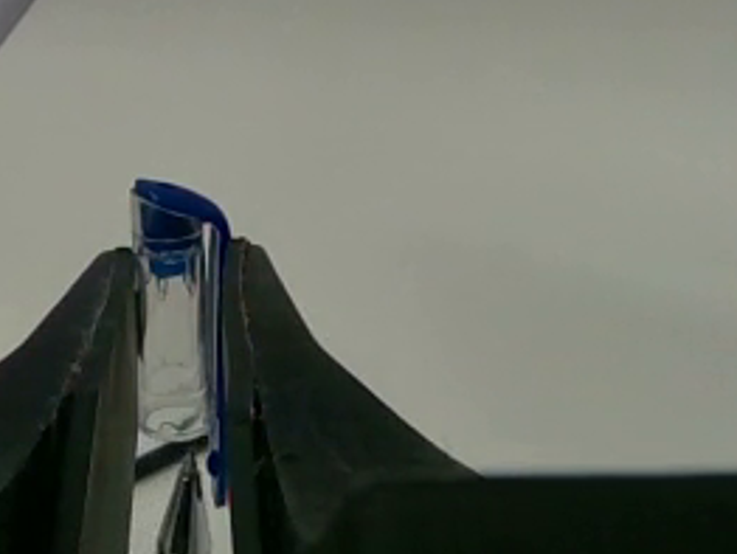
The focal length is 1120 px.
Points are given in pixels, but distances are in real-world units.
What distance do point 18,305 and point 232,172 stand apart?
0.430 ft

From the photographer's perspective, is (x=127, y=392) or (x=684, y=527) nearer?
(x=684, y=527)

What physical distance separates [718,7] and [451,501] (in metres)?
0.483

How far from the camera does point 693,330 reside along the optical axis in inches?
15.93

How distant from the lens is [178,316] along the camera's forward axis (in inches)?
5.89

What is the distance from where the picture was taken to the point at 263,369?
0.336 feet

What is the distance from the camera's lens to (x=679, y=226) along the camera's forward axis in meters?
0.429

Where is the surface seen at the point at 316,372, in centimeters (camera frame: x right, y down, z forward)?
(-0.5, 0.8, 10.3)

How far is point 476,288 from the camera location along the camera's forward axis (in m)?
0.453

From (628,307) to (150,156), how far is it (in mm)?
277

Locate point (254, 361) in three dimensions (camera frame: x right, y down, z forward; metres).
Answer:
(-0.011, 0.008, 0.104)

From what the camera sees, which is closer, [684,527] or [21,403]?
[684,527]

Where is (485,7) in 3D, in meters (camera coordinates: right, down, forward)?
(0.056, -0.132, 0.541)

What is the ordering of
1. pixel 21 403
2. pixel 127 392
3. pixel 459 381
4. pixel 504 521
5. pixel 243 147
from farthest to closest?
pixel 243 147 > pixel 459 381 > pixel 127 392 > pixel 21 403 > pixel 504 521

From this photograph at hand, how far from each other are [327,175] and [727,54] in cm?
17.9

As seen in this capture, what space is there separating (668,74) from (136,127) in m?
0.286

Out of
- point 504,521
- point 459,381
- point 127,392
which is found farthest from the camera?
point 459,381

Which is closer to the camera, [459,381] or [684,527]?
[684,527]

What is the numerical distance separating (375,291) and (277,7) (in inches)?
8.51

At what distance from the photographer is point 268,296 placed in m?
0.126

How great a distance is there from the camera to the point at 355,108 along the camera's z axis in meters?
0.540

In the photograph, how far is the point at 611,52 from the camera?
1.611 ft

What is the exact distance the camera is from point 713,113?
451 millimetres
